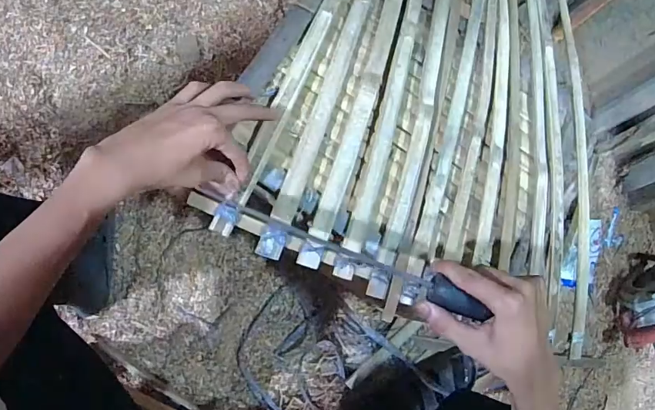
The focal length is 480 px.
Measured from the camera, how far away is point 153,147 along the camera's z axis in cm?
37.6

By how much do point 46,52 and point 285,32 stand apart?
59.2 centimetres

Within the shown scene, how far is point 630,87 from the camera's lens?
92.7 centimetres

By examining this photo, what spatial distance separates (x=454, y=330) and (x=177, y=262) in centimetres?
54.9

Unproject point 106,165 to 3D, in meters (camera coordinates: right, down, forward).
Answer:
(-0.179, -0.029, 0.356)

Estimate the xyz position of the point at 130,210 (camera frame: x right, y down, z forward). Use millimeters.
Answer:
(-345, 15, 788)

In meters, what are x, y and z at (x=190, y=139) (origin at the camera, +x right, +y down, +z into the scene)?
(-0.117, -0.055, 0.392)

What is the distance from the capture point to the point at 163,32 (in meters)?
0.843

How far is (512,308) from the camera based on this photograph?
370 millimetres

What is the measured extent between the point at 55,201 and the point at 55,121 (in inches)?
22.10

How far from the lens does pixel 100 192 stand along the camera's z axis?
1.134 feet

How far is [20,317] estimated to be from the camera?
0.309 metres

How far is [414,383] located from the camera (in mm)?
813

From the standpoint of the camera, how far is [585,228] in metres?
0.543

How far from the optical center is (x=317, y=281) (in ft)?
2.700

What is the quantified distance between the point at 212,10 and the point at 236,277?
0.531 m

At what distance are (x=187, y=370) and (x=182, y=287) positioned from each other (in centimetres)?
15.0
